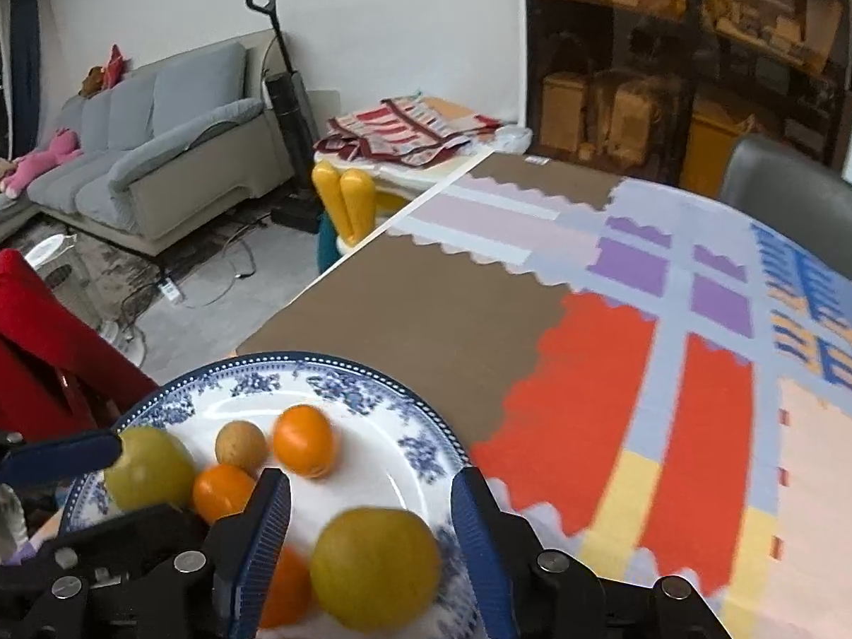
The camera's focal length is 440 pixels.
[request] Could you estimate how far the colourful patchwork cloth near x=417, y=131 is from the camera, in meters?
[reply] 1.177m or so.
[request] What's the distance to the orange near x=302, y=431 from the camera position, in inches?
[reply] It's about 7.8in away.
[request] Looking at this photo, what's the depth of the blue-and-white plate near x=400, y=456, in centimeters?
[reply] 20.7cm, roughly.
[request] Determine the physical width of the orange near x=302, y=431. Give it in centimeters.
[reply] roughly 3.0cm
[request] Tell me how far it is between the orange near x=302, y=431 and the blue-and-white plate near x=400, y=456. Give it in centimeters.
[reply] Around 4.9cm, point to point.
